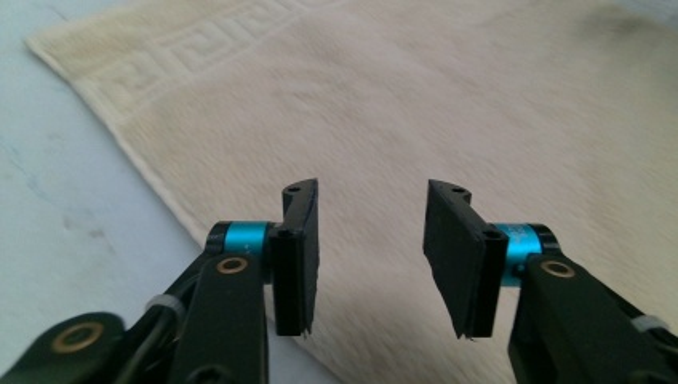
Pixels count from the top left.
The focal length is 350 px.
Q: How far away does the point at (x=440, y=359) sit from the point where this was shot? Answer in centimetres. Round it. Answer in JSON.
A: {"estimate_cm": 13}
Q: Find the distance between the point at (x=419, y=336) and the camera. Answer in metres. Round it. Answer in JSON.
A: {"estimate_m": 0.13}
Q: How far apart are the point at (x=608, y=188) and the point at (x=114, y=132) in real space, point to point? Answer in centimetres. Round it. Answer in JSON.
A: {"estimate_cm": 26}
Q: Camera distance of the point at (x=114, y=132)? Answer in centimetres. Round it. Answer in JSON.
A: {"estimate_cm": 17}
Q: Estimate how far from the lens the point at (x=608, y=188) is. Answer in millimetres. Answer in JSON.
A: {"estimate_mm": 180}
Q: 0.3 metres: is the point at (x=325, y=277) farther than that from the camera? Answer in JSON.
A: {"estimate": false}
